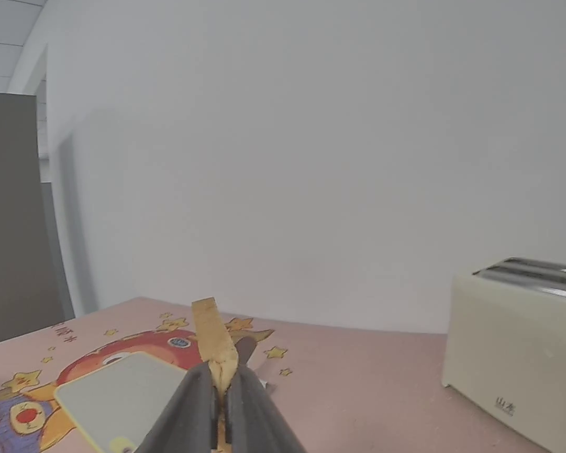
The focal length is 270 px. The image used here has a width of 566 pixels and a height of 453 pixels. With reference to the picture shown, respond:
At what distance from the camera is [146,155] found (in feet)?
2.512

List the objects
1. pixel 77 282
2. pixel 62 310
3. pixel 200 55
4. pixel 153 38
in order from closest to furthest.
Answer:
pixel 200 55 → pixel 153 38 → pixel 62 310 → pixel 77 282

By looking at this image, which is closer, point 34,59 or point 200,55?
point 200,55

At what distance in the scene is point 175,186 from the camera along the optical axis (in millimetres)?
723

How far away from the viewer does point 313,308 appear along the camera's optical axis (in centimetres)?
57.4

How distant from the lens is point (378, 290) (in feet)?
1.663

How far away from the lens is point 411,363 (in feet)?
1.279

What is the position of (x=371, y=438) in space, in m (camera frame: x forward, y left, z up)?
(0.257, -0.109, -0.232)

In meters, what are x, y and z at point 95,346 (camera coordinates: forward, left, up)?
(0.494, 0.418, -0.283)

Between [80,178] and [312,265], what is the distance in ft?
3.687

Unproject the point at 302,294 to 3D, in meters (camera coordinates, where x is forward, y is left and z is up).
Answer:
(0.582, -0.045, -0.145)

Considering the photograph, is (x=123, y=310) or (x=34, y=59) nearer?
(x=123, y=310)

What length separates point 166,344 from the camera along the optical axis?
1.705 ft

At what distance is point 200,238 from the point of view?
0.701 m

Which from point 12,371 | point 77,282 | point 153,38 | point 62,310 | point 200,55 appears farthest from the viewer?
point 77,282

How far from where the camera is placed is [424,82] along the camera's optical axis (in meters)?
0.424

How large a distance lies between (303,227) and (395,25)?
42.5 cm

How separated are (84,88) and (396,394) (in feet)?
4.830

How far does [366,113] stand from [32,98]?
4.243 ft

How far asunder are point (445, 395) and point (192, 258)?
2.109ft

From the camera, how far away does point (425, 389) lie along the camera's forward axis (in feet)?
1.058

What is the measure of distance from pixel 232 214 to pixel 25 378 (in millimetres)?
582
